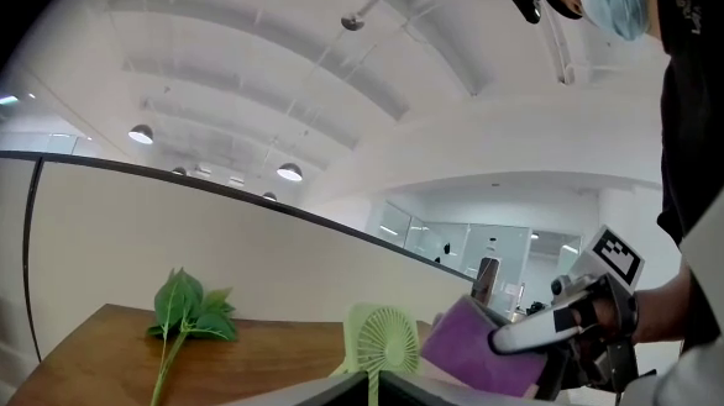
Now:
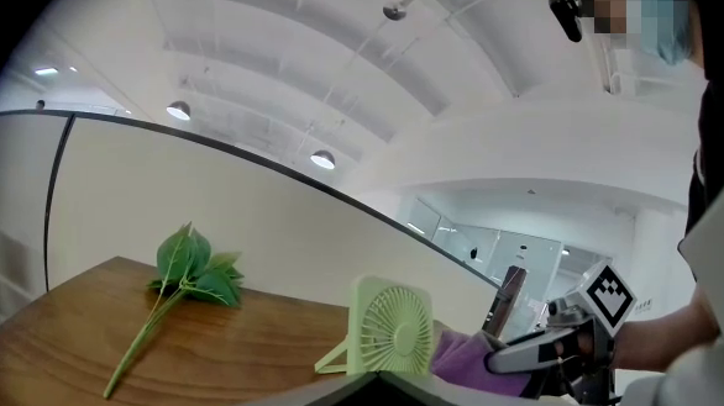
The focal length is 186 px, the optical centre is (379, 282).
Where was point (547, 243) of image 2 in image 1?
[516, 231]
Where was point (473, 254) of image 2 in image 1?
[447, 249]
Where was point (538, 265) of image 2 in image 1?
[509, 253]
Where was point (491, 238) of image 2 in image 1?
[462, 232]
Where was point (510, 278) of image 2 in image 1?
[484, 269]
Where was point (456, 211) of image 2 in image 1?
[426, 210]
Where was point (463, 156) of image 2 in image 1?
[427, 157]
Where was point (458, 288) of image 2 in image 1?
[436, 288]
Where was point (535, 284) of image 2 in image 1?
[509, 270]
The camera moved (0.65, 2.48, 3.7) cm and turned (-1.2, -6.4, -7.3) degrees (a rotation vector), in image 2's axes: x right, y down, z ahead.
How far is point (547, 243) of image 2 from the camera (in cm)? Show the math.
Same point in image 1: (516, 231)
Lens distortion: too large to triangulate
Depth ~ 256.4 cm
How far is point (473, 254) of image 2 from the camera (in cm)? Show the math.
Same point in image 1: (447, 249)
Lens distortion: small
Corrected for the turn = (447, 249) rotated by (1.2, 6.4, 7.3) degrees = (476, 254)
Disparity in x = 476 - 473 = 3 px, too small to triangulate
Depth ~ 363.1 cm
